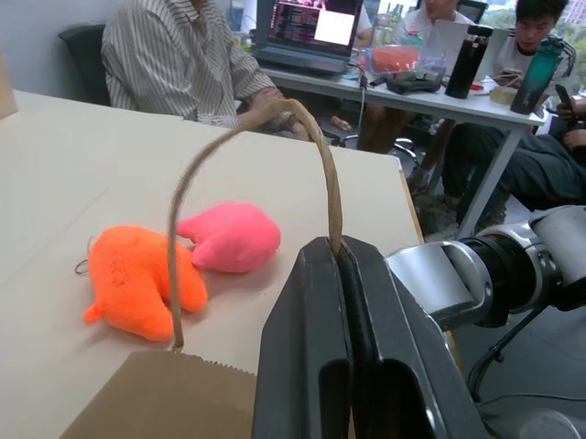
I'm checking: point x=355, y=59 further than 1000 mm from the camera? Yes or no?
Yes.
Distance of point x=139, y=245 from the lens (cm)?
32.3 cm.
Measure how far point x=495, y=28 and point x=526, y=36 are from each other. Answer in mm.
184 mm.
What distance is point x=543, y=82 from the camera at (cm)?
105.8 cm.
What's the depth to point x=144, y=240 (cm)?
32.9 cm.
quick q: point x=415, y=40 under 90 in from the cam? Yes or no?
Yes.
